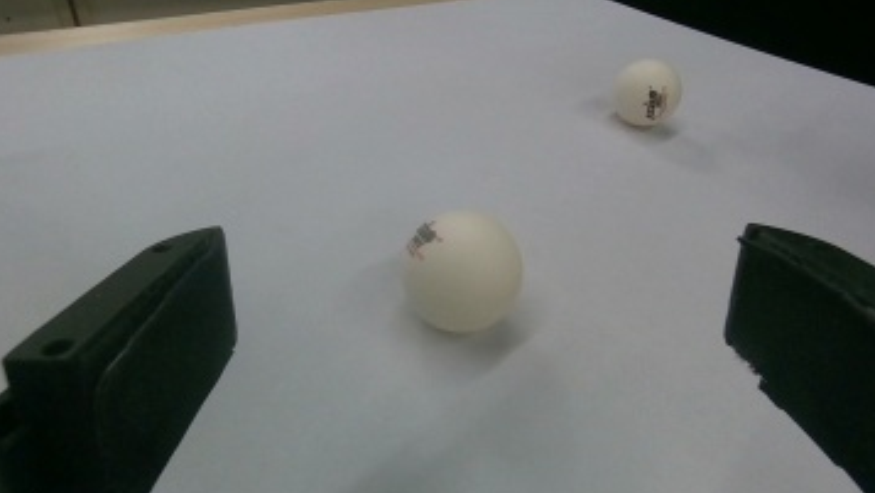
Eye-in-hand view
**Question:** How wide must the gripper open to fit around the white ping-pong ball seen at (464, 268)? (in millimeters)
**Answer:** 36

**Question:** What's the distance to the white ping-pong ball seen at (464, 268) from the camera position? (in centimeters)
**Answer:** 16.0

